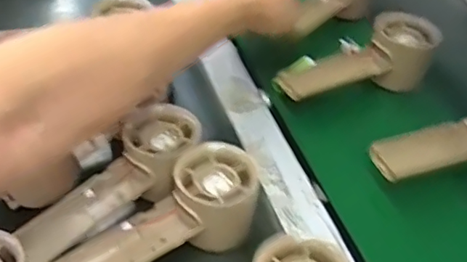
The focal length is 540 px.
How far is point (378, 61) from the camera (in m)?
0.48
